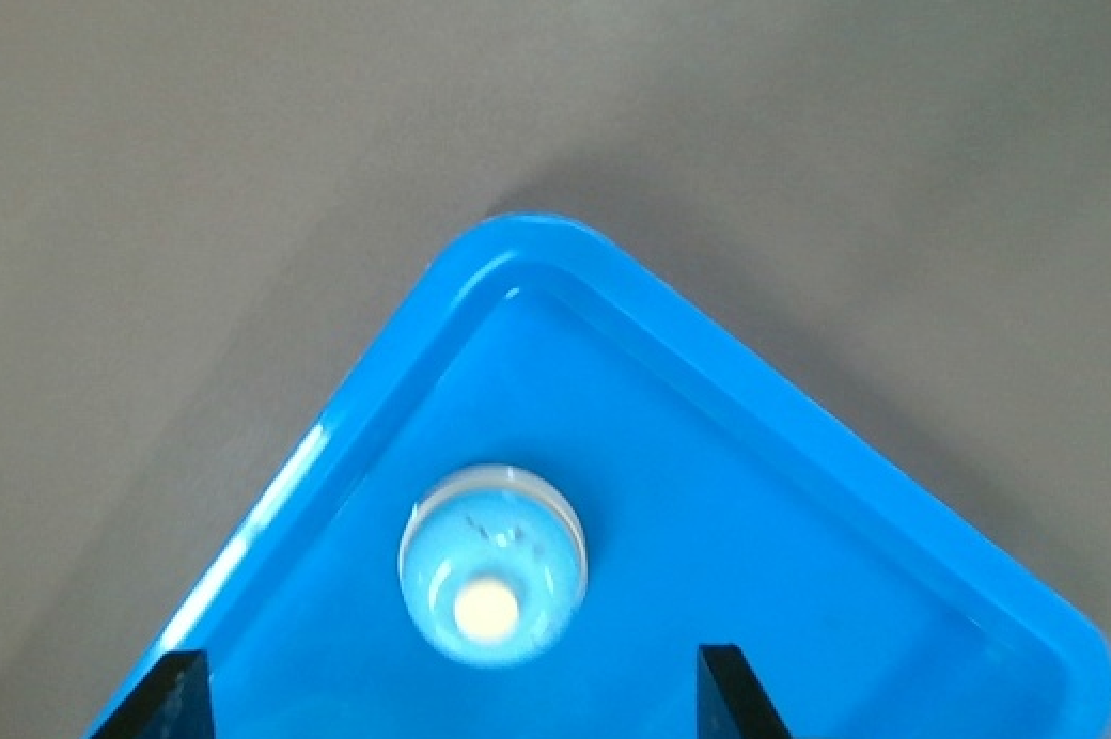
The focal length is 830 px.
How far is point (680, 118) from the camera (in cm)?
26.5
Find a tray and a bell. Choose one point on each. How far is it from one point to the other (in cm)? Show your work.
Tray: pixel (780, 402), depth ≈ 24.8 cm
Bell: pixel (496, 569), depth ≈ 25.0 cm
Offset in the image plane ≈ 9.9 cm
Depth offset = 25.0 - 24.8 = 0.2 cm
Straight-line distance = sqrt(offset in the image plane^2 + depth offset^2) = sqrt(9.9^2 + 0.2^2) = 9.9 cm
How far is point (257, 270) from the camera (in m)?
0.282
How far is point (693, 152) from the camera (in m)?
0.267
